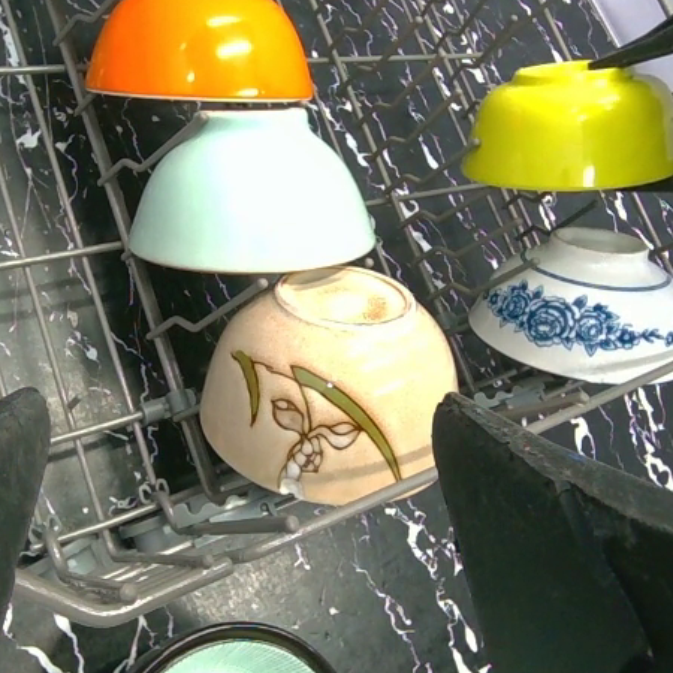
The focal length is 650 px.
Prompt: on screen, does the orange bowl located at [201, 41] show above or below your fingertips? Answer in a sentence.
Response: In the photo, the orange bowl located at [201, 41] is above the fingertips.

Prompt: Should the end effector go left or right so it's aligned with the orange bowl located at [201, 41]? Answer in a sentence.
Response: With respect to the fingers, the orange bowl located at [201, 41] is located on the left.

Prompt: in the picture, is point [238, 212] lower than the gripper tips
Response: No.

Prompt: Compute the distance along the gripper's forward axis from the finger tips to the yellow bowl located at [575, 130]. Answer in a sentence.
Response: The fingertips would draw even with the yellow bowl located at [575, 130] after a forward move of 18.6 centimeters.

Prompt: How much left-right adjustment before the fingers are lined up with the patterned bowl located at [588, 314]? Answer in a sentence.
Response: The side-to-side move that centers the gripper on the patterned bowl located at [588, 314] is 17.1 centimeters to the right.

